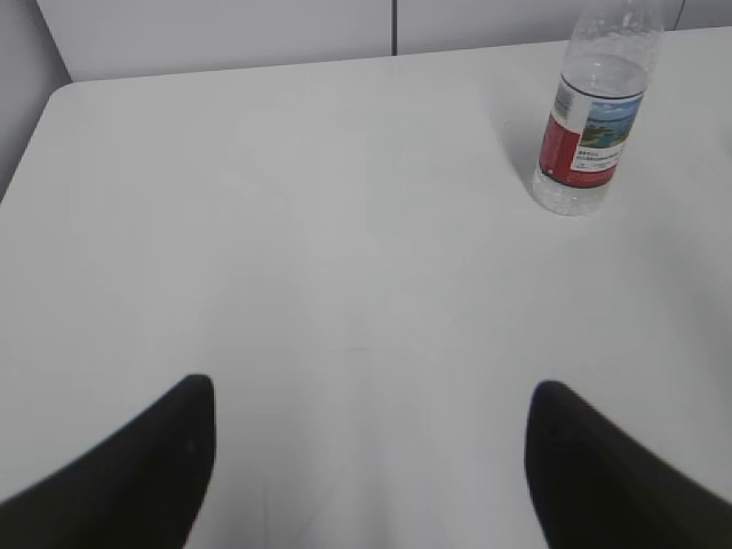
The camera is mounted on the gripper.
depth of pixel (491,370):
0.39 m
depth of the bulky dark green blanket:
not found
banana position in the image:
can't see any banana
pixel of the bottle:
(591,120)
camera range to pixel (642,316):
0.42 m
